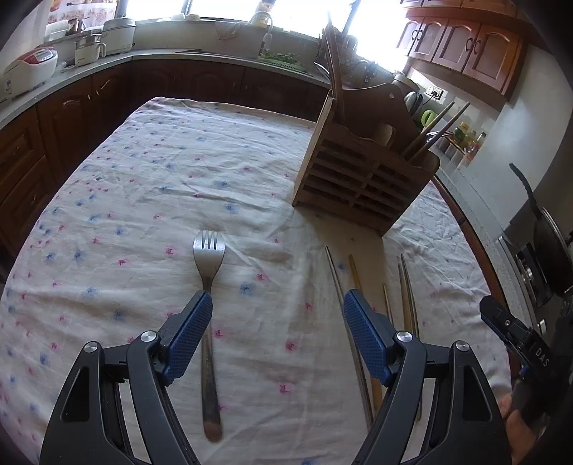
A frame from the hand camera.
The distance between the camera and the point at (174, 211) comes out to 21.5 cm.
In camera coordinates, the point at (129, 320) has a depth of 13.5 cm.
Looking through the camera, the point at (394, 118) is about 22.2 cm away.
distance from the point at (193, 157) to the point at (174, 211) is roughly 10.8 cm
